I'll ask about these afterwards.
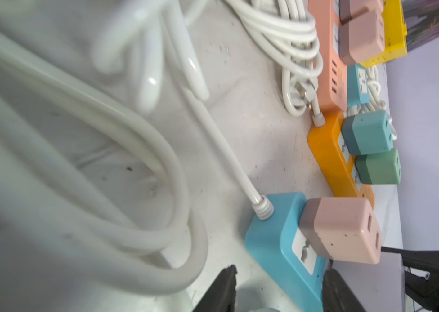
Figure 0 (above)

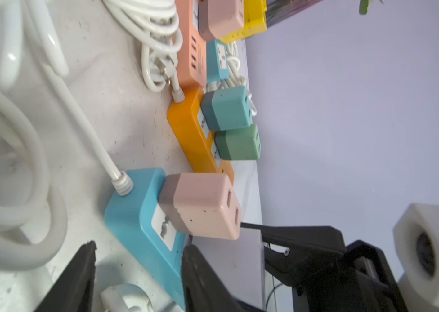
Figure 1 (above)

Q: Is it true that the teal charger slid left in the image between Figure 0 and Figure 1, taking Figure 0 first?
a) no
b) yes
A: b) yes
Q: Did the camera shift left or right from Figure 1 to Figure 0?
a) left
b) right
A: a) left
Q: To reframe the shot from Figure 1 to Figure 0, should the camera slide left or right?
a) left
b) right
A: a) left
